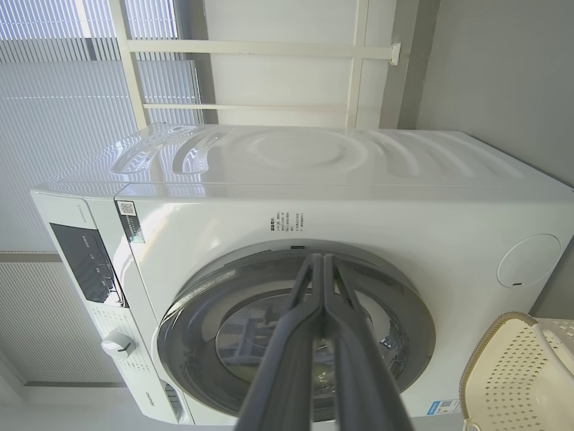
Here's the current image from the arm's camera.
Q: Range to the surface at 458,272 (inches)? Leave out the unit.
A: 17.0
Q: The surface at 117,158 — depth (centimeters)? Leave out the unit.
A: 47.5
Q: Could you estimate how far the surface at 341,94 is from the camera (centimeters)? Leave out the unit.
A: 107.5
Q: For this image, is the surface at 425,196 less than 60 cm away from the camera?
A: Yes.
